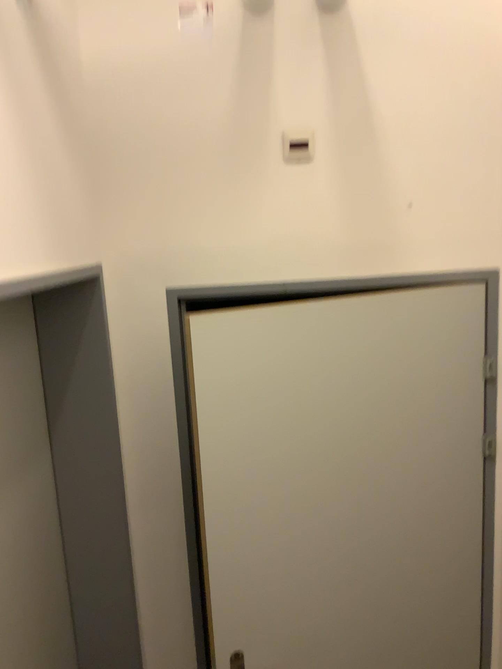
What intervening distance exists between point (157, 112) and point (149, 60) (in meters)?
0.14

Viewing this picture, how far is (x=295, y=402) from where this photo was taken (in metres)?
1.44

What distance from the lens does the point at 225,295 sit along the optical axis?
1390 mm

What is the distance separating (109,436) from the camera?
1.63 m

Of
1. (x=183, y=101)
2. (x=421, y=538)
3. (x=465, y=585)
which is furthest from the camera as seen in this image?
(x=465, y=585)

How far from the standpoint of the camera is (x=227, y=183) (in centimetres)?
162

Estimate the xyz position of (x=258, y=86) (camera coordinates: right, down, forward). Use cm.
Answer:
(3, -68, 157)

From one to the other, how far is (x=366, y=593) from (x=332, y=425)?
0.54 metres

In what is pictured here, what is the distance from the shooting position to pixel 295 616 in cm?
153

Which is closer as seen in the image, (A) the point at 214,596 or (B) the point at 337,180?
(A) the point at 214,596

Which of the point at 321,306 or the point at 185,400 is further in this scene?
the point at 185,400

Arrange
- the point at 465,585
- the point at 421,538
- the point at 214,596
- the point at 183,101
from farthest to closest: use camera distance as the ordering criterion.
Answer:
the point at 465,585, the point at 421,538, the point at 183,101, the point at 214,596

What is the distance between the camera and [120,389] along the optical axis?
5.63ft

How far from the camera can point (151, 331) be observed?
67.1 inches

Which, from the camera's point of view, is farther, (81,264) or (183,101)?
(183,101)

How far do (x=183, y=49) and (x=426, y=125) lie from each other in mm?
724

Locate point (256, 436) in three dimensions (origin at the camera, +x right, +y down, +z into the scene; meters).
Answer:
(0.02, 0.28, 1.41)

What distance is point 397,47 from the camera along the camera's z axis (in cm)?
156

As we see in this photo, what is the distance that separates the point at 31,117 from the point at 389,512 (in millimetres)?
1389

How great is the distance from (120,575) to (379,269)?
48.0 inches

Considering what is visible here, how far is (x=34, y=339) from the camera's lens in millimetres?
1532

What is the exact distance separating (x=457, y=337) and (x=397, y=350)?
214 mm

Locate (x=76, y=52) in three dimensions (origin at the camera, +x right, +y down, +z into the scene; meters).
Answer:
(-0.49, -0.77, 1.55)
